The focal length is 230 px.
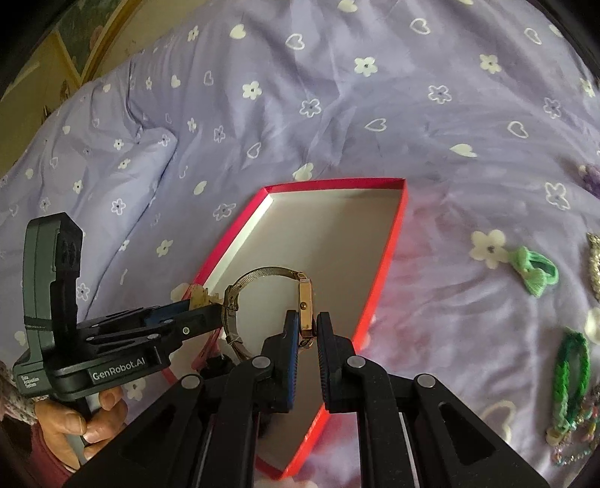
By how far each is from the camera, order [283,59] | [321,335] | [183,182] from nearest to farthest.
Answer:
1. [321,335]
2. [283,59]
3. [183,182]

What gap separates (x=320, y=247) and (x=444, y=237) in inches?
5.09

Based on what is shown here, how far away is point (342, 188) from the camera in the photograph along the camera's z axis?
27.2 cm

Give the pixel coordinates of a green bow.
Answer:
[536, 271]

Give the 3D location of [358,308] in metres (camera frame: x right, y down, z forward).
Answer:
(0.044, 0.042, 0.185)

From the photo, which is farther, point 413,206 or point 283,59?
point 283,59

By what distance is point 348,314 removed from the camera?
0.185 m

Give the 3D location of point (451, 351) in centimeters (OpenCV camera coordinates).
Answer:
(10.7, 6.9, 13.3)

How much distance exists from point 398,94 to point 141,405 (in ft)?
1.997

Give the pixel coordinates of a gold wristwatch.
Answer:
(305, 304)

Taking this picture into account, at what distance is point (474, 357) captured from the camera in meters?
0.122

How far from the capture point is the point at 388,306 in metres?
0.177

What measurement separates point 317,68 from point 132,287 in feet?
1.793

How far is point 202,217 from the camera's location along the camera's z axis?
1.256ft

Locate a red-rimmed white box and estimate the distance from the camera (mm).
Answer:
[392,239], 186 mm

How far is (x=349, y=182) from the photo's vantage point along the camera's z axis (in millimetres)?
261

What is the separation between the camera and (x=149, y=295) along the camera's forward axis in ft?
1.042

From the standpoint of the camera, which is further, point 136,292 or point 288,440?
point 136,292

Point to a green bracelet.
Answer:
(572, 372)

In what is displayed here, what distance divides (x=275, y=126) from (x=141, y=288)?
398 millimetres

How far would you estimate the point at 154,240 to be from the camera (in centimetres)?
41.9

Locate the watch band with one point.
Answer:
(233, 311)
